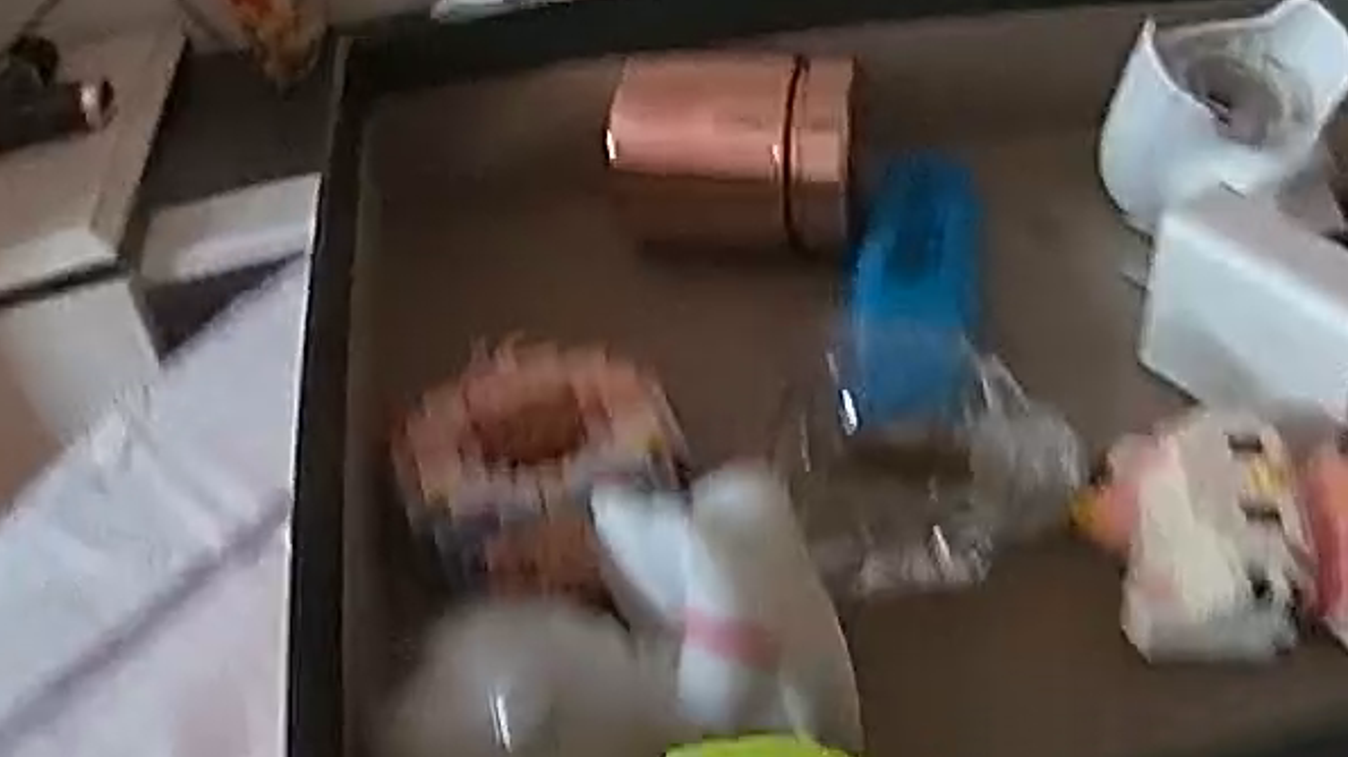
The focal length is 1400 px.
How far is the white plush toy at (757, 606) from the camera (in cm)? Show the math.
Real size: about 2.2 cm
Edges: (673, 644), (820, 579)
Size in the image = sqrt((820 - 673)^2 + (644 - 579)^2) = 161 px
Depth = focal length * real size / size in the image = 1400 * 2.2 / 161 = 19.1 cm
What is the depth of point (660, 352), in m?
0.292
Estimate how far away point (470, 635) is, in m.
0.187
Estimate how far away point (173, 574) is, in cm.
26.3
